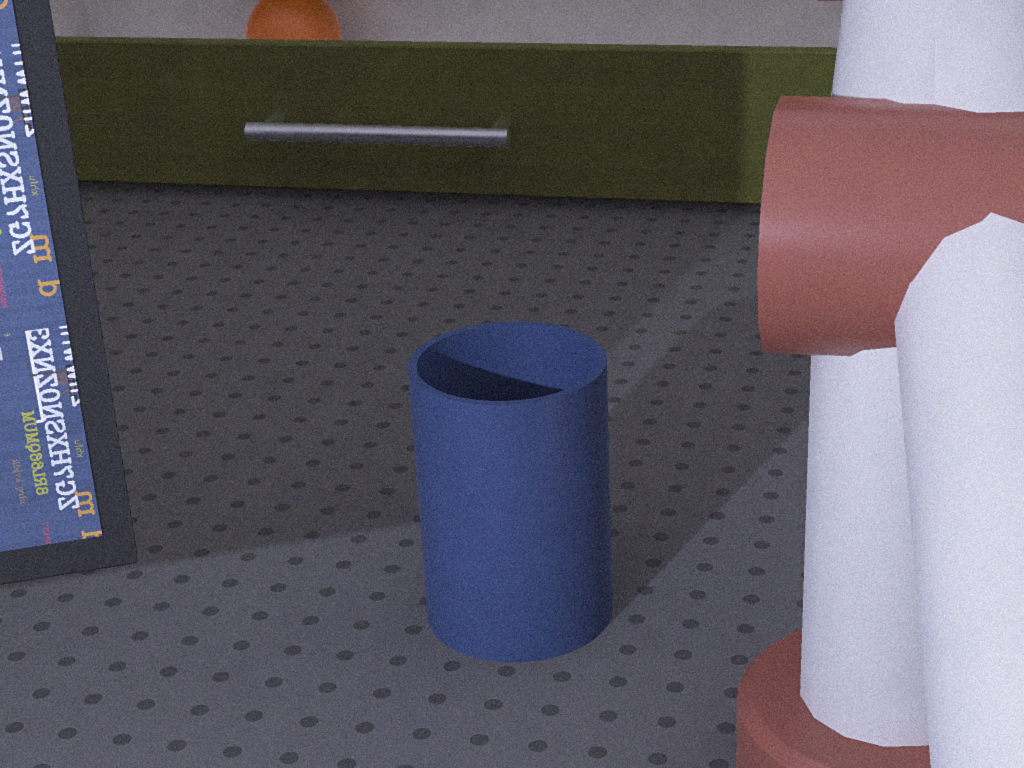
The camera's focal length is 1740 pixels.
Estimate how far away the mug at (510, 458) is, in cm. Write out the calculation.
Actual span ≈ 12.4 cm
Opposite edges: (505, 321), (518, 661)
Span in pixels = sqrt((518 - 505)^2 + (661 - 321)^2) = 340 px
Depth = focal length * actual span / span in pixels = 1740 * 12.4 / 340 = 63.5 cm
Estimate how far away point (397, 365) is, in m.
0.863
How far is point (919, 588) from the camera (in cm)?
40.9
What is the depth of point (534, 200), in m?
1.075
